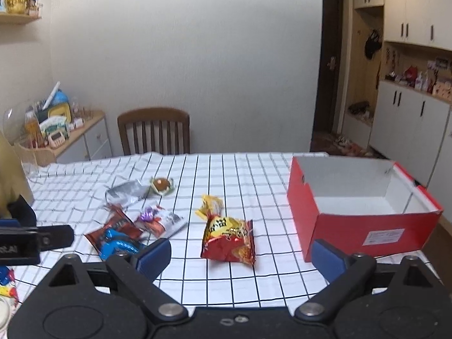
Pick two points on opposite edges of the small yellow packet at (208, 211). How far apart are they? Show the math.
Real size ≈ 5.4 cm
Edge pixels: (204, 220), (215, 196)
Size in the image = sqrt((215 - 204)^2 + (220 - 196)^2) = 26 px
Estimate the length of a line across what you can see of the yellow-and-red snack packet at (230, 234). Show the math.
Real size ≈ 7.3 cm
Edge pixels: (227, 261), (233, 218)
Size in the image = sqrt((233 - 227)^2 + (261 - 218)^2) = 43 px
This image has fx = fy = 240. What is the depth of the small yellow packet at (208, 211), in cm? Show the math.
Depth = focal length * real size / size in the image = 240 * 5.4 / 26 = 49.8 cm
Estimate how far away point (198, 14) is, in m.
1.02
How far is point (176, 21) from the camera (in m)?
1.02
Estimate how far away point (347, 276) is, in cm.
7.4
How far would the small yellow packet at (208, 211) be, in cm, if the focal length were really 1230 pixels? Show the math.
Depth = focal length * real size / size in the image = 1230 * 5.4 / 26 = 255.5 cm
